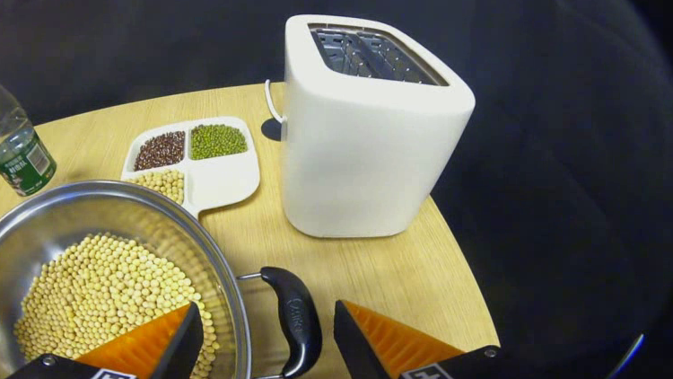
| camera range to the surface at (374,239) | 0.280 m. |
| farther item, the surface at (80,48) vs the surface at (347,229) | The surface at (80,48). |
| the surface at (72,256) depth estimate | 0.181 m. |
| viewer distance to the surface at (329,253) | 0.256 m. |
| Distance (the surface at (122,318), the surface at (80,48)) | 0.532 m. |
